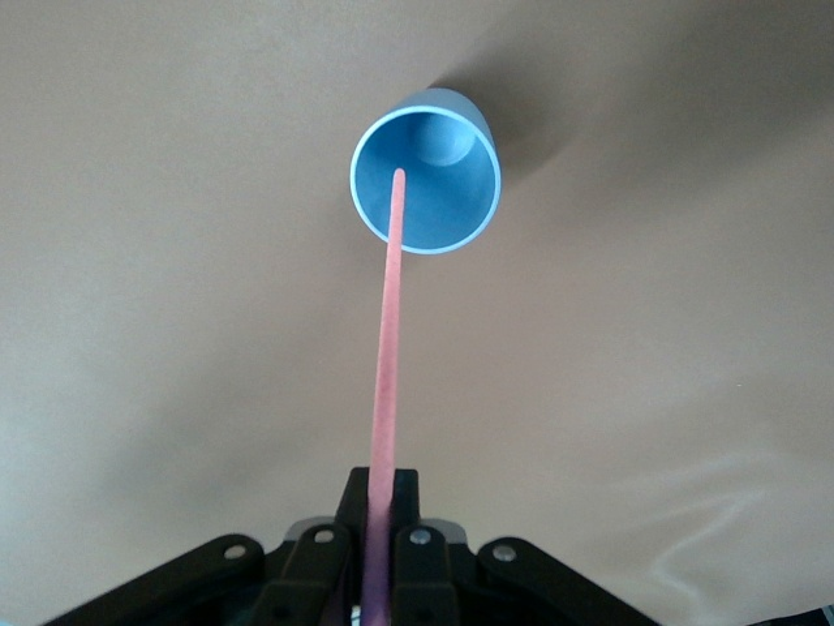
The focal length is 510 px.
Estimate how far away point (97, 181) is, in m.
0.387
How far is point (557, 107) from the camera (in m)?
0.325
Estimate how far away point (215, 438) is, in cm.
54.2
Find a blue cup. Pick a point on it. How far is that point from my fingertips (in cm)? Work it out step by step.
Where the fingertips would meet: pixel (386, 498), depth ≈ 16.4 cm
Blue cup: pixel (435, 136), depth ≈ 34.0 cm
Ahead = object depth - fingertip depth = 34.0 - 16.4 = 17.6 cm
Right of the fingertips ≈ 2.1 cm
Down from the fingertips ≈ -18.0 cm
Distance = √(ahead² + right² + down²) = √(17.6² + 2.1² + (-18.0)²) = 25.3 cm
